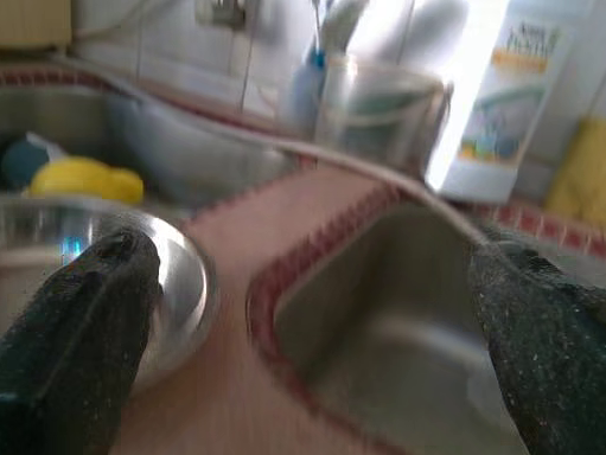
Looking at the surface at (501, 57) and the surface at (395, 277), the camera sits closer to the surface at (501, 57).
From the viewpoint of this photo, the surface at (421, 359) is 47.5 cm away.
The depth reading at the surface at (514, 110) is 41.5 cm.
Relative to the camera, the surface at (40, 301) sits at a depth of 6.6 cm.
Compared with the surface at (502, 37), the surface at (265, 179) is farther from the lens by 14.6 cm.
